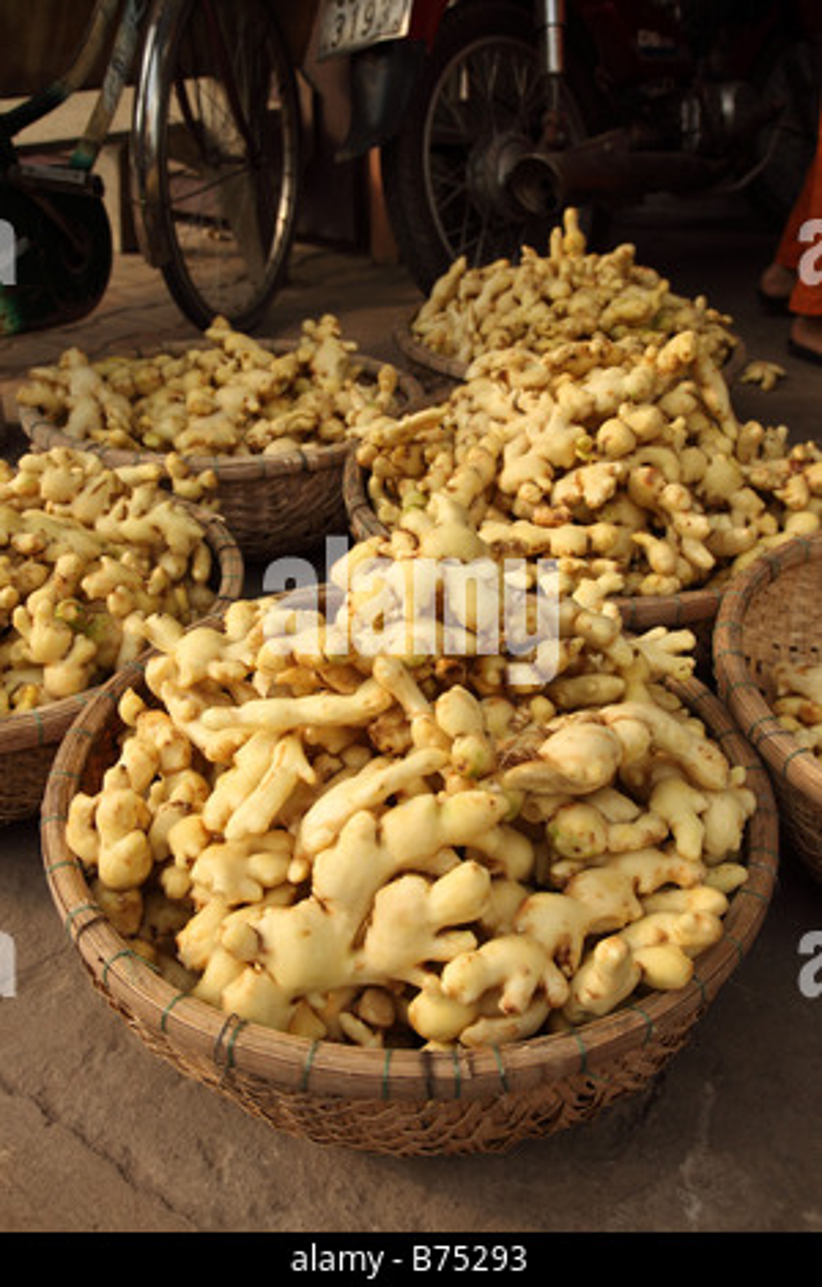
Let's figure out how wide the pile of ginger root @ x=412, y=822 is. 0.463 metres
